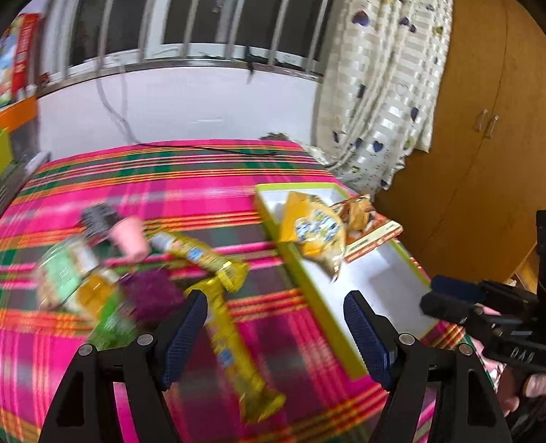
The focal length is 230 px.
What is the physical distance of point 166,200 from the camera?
0.323 meters

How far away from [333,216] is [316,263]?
0.061 metres

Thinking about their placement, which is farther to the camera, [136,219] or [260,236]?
[260,236]

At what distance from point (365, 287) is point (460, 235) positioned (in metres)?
0.771

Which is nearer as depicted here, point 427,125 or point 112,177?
point 112,177

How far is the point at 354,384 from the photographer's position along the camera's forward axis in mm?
161

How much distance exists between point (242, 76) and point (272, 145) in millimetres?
282

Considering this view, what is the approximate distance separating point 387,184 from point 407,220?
19.7 cm

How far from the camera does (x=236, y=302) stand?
0.216 m

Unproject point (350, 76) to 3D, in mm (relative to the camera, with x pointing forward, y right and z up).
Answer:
(620, 261, 497)

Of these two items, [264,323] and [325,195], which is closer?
[264,323]

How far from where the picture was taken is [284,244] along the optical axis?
0.257 meters

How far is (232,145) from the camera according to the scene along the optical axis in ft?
1.787

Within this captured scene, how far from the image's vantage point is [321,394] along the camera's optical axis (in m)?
0.152

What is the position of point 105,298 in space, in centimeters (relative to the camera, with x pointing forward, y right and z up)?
(16.3, -16.1, -7.1)

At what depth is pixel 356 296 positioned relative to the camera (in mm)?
104

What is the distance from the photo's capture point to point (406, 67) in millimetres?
576

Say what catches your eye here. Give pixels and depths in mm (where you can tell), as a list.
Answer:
- long yellow snack bar (235, 337): 166 mm
- purple packet (150, 293): 167 mm
- green bag (66, 267)
- pink cup (128, 234): 216 mm
- wooden cupboard (495, 135)
